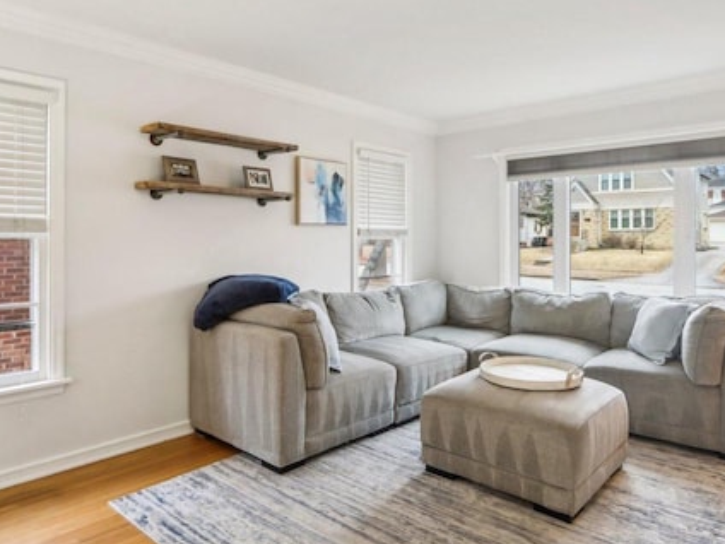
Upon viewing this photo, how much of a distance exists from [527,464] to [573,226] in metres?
2.72

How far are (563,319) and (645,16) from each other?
2230 millimetres

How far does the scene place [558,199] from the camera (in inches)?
186

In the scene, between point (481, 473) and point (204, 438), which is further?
point (204, 438)

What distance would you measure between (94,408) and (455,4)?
9.58ft

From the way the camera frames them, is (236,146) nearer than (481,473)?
No

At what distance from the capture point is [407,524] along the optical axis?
245 cm

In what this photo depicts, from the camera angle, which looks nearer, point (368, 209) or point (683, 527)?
point (683, 527)

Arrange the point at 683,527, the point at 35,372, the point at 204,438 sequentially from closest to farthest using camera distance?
the point at 683,527 < the point at 35,372 < the point at 204,438

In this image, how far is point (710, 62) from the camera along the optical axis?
11.6 feet

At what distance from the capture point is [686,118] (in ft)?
13.0

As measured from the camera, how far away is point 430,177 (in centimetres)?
540

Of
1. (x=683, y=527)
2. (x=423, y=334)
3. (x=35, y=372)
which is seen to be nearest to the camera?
(x=683, y=527)

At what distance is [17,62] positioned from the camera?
2.70 meters

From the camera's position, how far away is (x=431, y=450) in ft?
9.58

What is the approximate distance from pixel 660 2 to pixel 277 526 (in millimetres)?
3053

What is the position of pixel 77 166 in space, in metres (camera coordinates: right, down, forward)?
(-1.56, -0.58, 2.94)

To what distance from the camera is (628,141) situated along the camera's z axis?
13.8 feet

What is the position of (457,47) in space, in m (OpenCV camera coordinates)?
(0.58, -1.37, 3.23)

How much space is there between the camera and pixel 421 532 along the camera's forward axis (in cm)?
239

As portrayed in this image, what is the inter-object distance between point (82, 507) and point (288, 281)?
1736 mm

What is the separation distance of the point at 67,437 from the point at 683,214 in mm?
4369

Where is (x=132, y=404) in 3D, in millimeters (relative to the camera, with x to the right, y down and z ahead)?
(-1367, 780, 3267)
